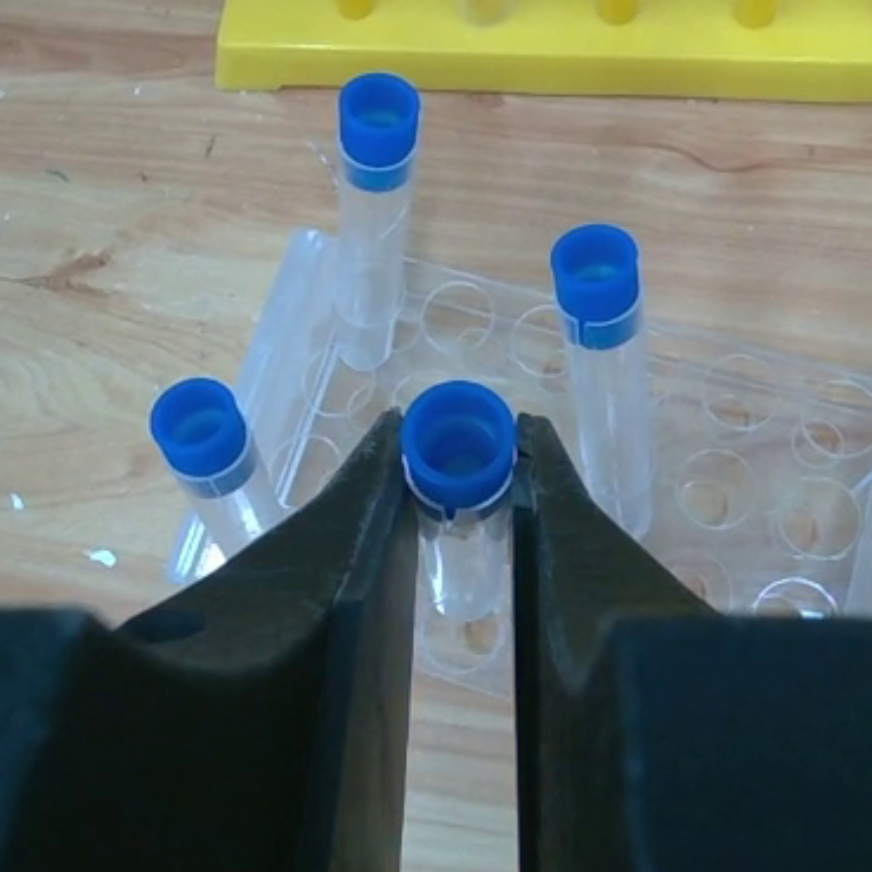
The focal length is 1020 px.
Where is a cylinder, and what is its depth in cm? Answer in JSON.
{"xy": [591, 261], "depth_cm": 15.0}
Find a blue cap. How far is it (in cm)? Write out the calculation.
Location: (459, 431)
Edge pixels: (459, 381), (459, 511)
Apparent size = 511 - 381 = 130 px
Real size ≈ 1.4 cm
Depth = focal length * real size / apparent size = 1020 * 1.4 / 130 = 11.0 cm
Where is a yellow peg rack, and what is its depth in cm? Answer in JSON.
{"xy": [731, 22], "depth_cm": 23.7}
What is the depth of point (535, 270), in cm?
23.8
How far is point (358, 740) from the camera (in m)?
0.080
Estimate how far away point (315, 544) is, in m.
0.096
